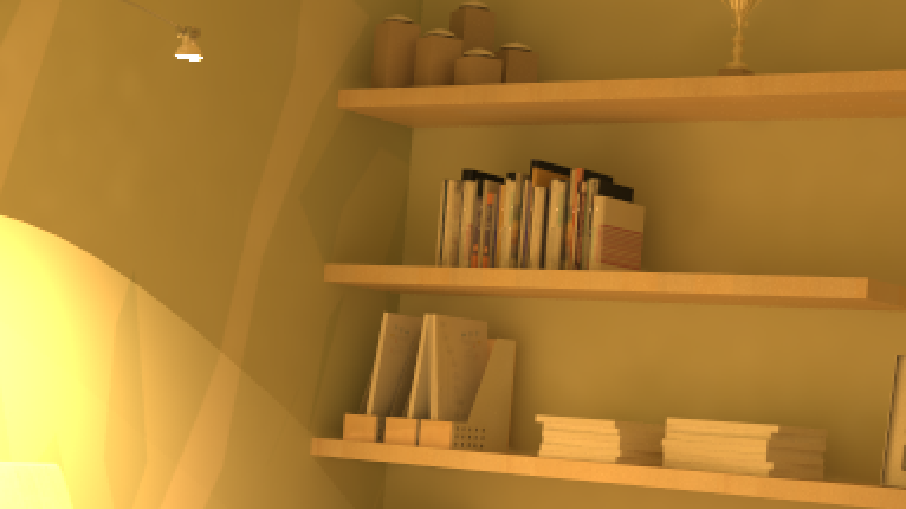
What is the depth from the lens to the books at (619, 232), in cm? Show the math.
Edges: (615, 197), (615, 269)
Actual size across the view ≈ 15.5 cm
Size in pixels = 269 - 197 = 72 px
Focal length ≈ 2100 px
Distance = focal length * actual size / size in pixels = 2100 * 15.5 / 72 = 452.1 cm
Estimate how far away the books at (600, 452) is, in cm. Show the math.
Edges: (540, 447), (662, 456)
Actual size across the view ≈ 26.4 cm
Size in pixels = sqrt((662 - 540)^2 + (456 - 447)^2) = 122 px
Distance = focal length * actual size / size in pixels = 2100 * 26.4 / 122 = 454.4 cm
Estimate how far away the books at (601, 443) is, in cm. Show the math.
Edges: (543, 443), (661, 448)
Actual size across the view ≈ 25.6 cm
Size in pixels = sqrt((661 - 543)^2 + (448 - 443)^2) = 118 px
Distance = focal length * actual size / size in pixels = 2100 * 25.6 / 118 = 455.6 cm
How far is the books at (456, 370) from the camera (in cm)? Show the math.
Edges: (461, 317), (458, 425)
Actual size across the view ≈ 24.4 cm
Size in pixels = sqrt((461 - 458)^2 + (425 - 317)^2) = 108 px
Distance = focal length * actual size / size in pixels = 2100 * 24.4 / 108 = 474.4 cm
